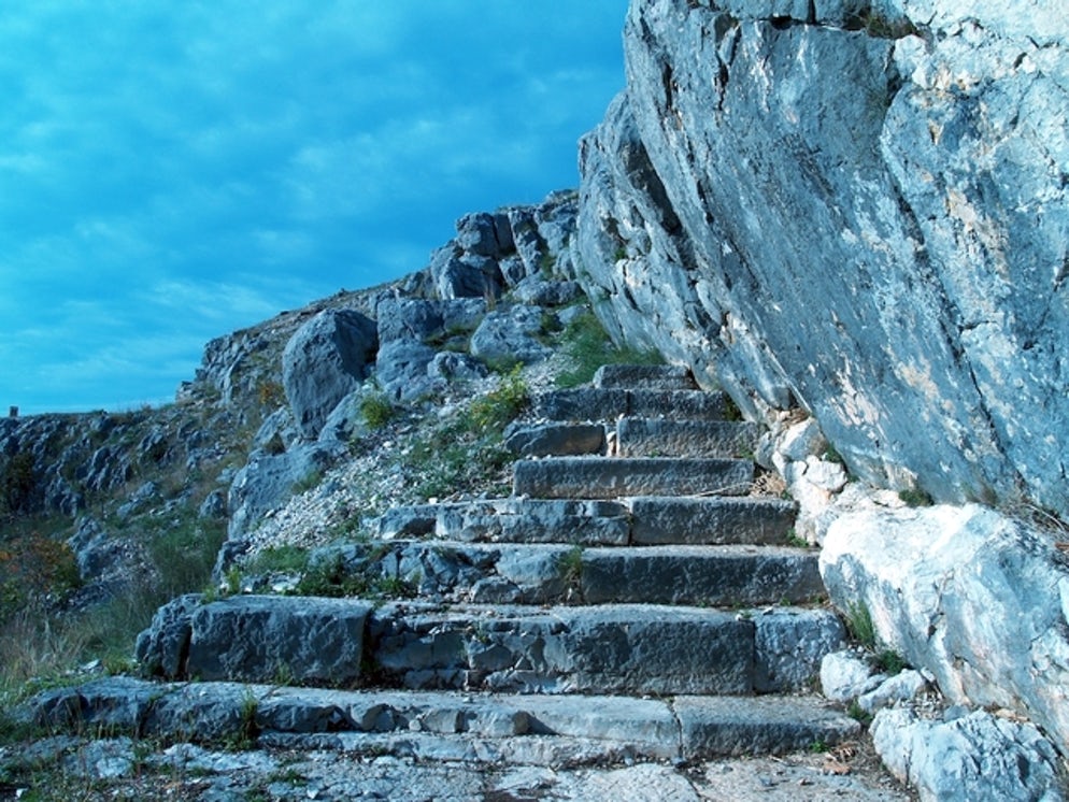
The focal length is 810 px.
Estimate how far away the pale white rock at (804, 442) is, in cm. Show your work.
Edges: (776, 450), (821, 430)
Real size ≈ 29.2 cm
Apparent size = sqrt((821 - 776)^2 + (450 - 430)^2) = 49 px
Depth = focal length * real size / apparent size = 810 * 29.2 / 49 = 482.7 cm
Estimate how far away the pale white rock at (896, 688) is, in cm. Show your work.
Edges: (861, 709), (922, 675)
Real size ≈ 28.2 cm
Apparent size = sqrt((922 - 861)^2 + (709 - 675)^2) = 70 px
Depth = focal length * real size / apparent size = 810 * 28.2 / 70 = 326.3 cm
